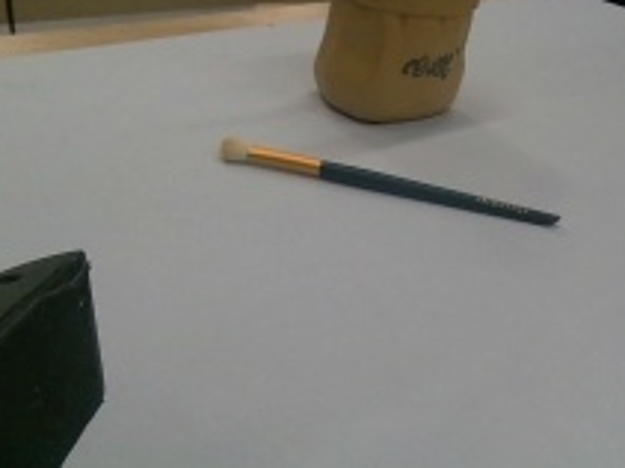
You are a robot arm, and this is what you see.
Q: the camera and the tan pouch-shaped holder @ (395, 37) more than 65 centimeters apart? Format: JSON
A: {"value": false}
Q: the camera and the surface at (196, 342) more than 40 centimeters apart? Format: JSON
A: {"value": false}
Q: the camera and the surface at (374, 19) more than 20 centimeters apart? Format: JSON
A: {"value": true}
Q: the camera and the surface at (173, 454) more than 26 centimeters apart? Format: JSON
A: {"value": false}
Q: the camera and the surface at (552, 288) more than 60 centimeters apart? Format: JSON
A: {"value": false}
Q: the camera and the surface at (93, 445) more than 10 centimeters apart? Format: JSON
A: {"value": true}
